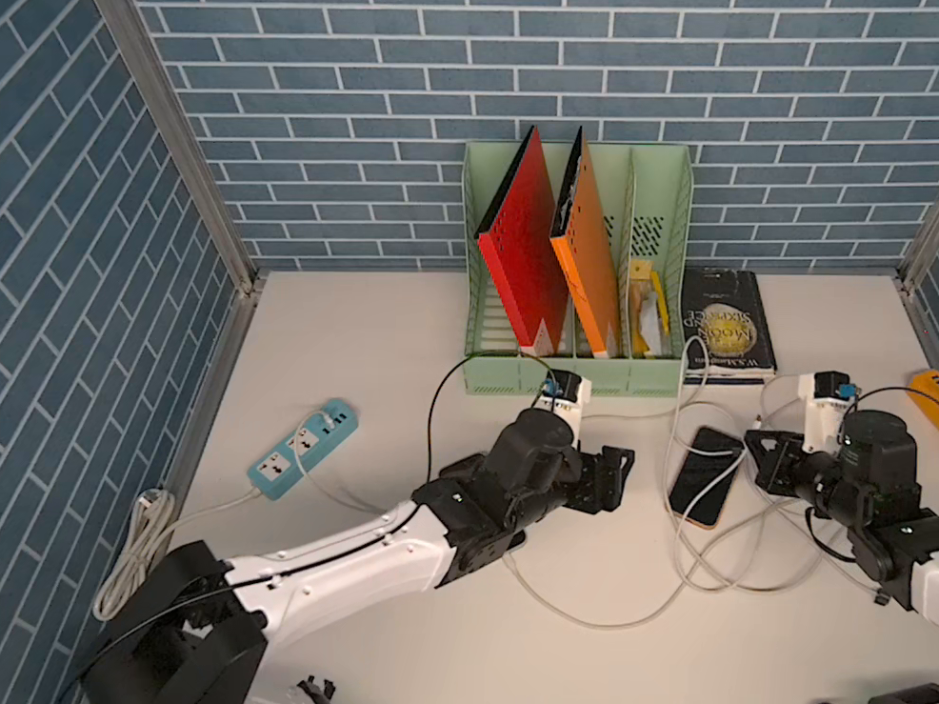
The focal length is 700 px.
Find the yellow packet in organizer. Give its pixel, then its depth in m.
(649, 313), 1.119 m
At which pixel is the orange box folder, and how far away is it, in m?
(580, 237), 0.911 m
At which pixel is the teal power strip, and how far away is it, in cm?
(276, 470), 95.5 cm
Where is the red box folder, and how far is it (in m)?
(520, 245), 0.860 m
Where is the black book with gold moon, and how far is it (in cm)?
(722, 309), 115.2 cm
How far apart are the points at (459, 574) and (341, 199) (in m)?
0.739
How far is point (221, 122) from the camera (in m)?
1.047
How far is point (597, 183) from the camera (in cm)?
106.7
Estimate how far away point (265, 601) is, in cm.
46.1
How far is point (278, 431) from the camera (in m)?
1.027
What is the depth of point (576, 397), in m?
0.745
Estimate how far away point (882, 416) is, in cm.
68.7
